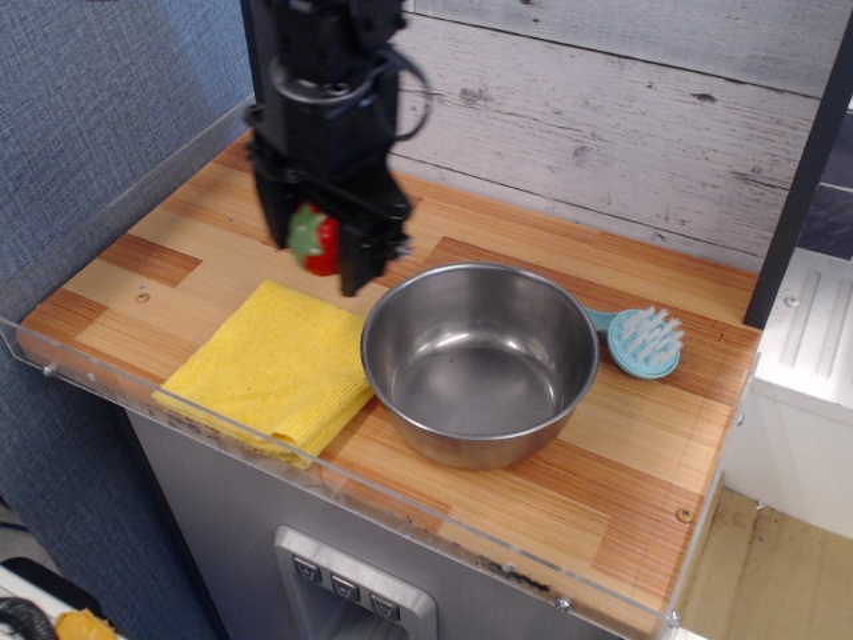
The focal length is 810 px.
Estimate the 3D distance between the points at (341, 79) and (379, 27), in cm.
2.4
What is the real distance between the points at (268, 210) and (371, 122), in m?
0.08
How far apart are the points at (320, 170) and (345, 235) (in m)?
0.03
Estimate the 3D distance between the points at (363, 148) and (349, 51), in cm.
5.1
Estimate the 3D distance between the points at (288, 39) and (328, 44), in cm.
1.8
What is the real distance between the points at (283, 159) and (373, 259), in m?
0.06
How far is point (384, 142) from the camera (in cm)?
36.9
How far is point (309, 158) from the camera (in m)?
0.35
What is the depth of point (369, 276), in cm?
40.0
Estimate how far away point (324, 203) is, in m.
0.38
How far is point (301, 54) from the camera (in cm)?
31.4
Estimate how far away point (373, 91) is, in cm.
34.1
